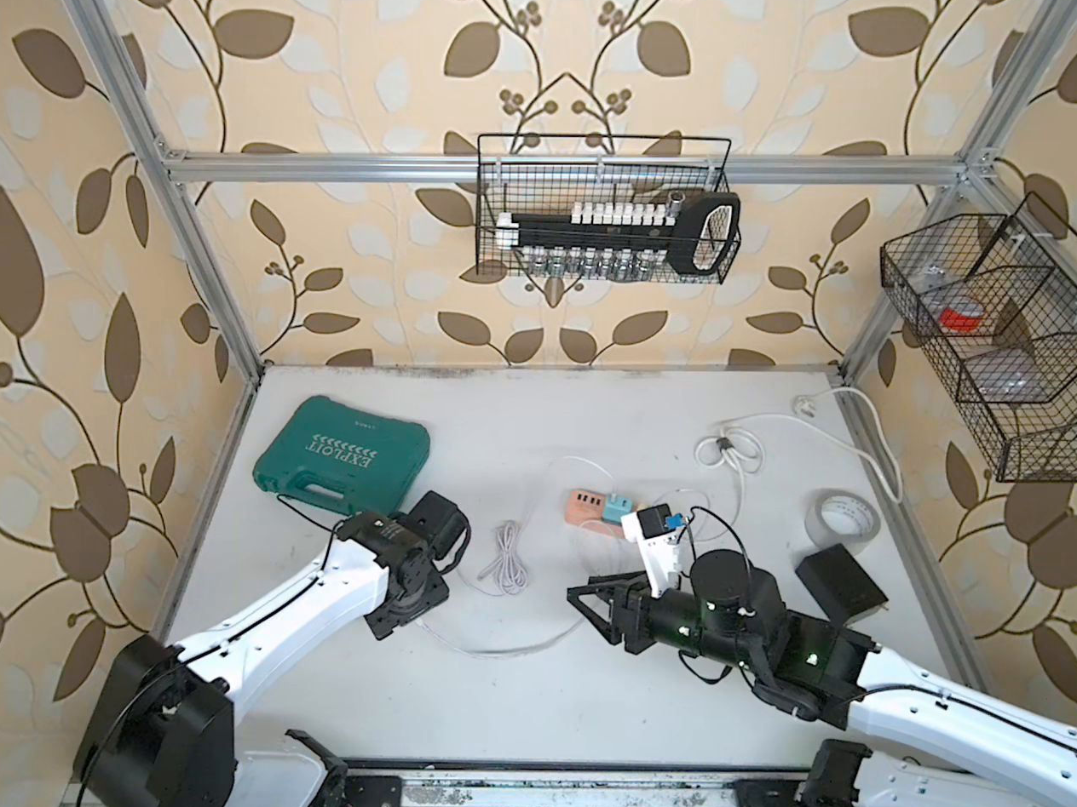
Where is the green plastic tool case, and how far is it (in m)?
(323, 450), 1.041 m
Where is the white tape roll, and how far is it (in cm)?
(838, 517), 100.8 cm
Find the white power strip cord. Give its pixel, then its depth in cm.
(847, 413), 118.1 cm
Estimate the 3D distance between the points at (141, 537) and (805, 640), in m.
0.887
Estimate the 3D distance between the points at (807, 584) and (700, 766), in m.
0.313
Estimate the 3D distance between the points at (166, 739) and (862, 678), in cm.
53.1
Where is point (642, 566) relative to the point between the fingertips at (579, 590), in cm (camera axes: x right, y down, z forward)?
5.6, -4.4, -7.5
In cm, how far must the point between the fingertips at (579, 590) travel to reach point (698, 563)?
18.3
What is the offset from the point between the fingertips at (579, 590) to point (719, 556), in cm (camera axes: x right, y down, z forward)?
11.3, -6.8, -14.7
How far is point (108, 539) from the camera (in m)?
0.850
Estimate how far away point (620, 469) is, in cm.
107.0
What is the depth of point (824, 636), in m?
0.561
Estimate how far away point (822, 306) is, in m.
1.147
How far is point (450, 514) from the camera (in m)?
0.690
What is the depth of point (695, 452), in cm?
109.2
